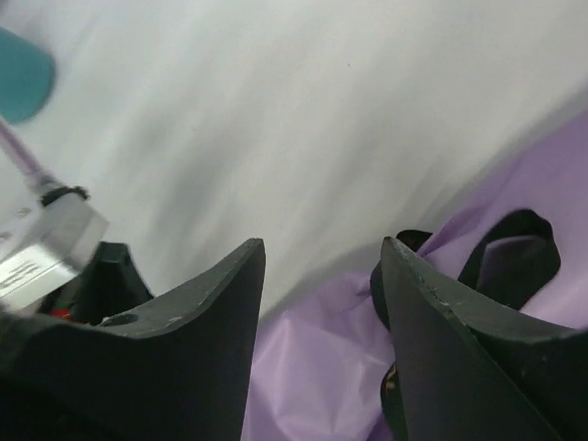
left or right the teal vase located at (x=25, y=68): Left
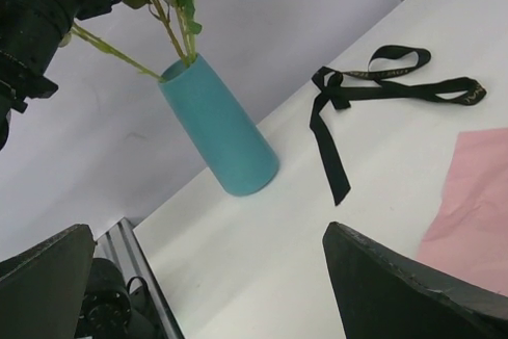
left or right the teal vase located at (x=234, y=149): Right
